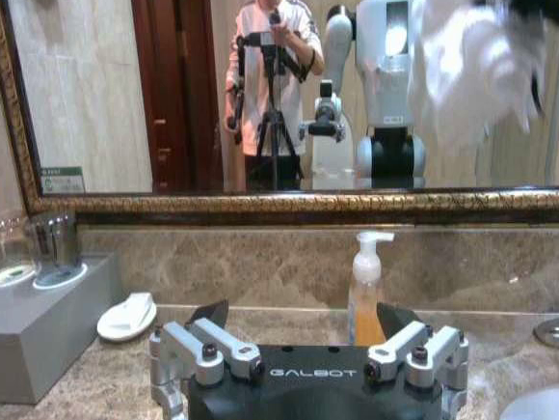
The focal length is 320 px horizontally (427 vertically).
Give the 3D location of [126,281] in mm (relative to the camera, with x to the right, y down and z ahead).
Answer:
(-303, 106, 630)

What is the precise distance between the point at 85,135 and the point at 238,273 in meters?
0.649

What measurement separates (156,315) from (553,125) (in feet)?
7.682

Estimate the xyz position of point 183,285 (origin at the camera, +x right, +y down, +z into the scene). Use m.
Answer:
(-0.187, 0.110, 0.617)

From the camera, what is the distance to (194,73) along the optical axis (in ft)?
6.182

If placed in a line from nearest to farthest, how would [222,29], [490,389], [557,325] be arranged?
[490,389] → [557,325] → [222,29]

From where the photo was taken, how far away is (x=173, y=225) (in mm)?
583

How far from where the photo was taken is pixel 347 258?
0.564m

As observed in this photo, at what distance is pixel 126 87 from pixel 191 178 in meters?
0.914

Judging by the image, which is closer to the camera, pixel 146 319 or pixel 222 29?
pixel 146 319

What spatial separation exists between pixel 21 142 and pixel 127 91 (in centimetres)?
57.8

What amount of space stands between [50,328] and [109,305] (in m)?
0.121

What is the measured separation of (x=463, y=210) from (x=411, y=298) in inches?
5.96

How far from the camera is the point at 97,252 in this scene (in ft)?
2.031

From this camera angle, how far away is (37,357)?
0.455m

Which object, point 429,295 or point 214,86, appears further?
point 214,86

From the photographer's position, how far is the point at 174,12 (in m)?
1.796

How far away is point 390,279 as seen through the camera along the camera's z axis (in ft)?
1.890

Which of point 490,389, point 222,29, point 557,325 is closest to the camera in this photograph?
point 490,389

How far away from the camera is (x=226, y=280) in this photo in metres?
0.604

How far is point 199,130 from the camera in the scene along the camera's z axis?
1.961 m

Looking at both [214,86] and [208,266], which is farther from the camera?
[214,86]

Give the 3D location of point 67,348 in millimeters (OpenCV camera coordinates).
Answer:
(-335, 164, 504)
